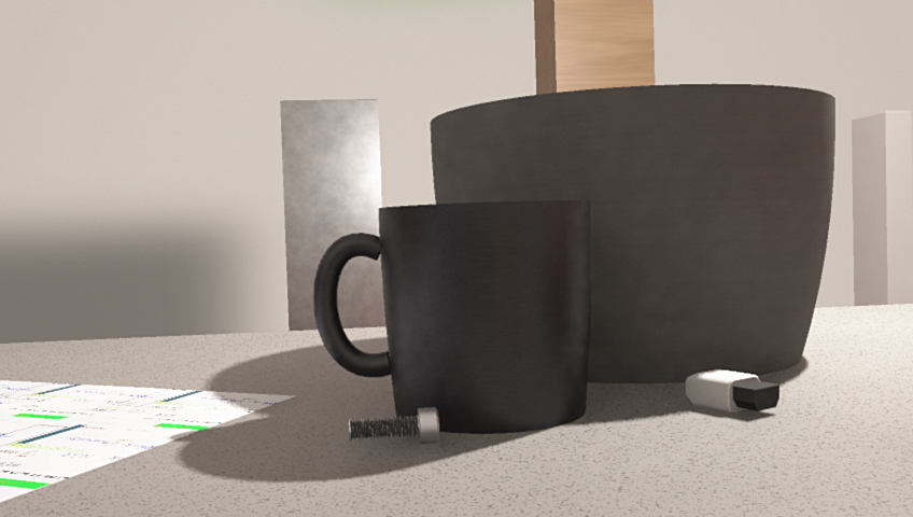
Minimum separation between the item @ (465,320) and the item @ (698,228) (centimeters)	1.3 centimetres
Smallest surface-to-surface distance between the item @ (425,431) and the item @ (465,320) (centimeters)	0.9 centimetres
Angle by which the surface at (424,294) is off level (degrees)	88°
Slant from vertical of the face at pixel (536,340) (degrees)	4°
